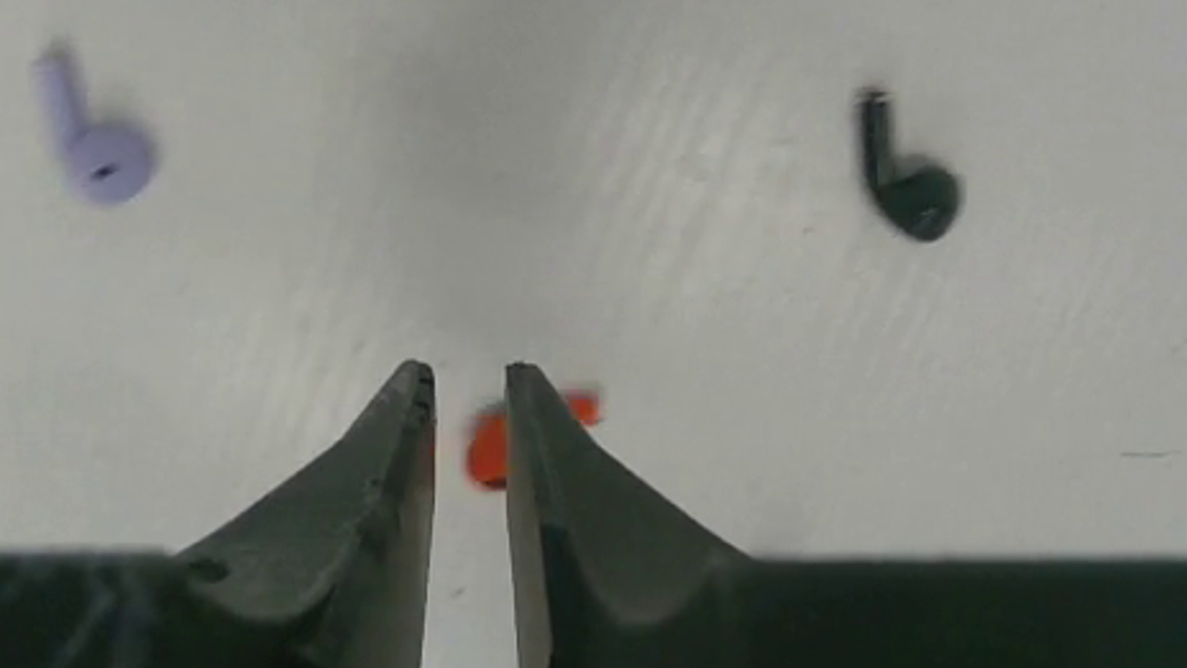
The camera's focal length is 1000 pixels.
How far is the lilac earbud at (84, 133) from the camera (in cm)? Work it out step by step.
True span ≈ 3.1 cm
Edge pixels: (36, 79), (136, 192)
Span in the image = √((136 - 36)² + (192 - 79)²) = 151 px
Distance = focal length · true span / span in the image = 1000 · 3.1 / 151 = 20.5 cm
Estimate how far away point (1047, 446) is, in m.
0.224
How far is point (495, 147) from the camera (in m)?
0.206
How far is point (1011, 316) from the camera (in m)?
0.215
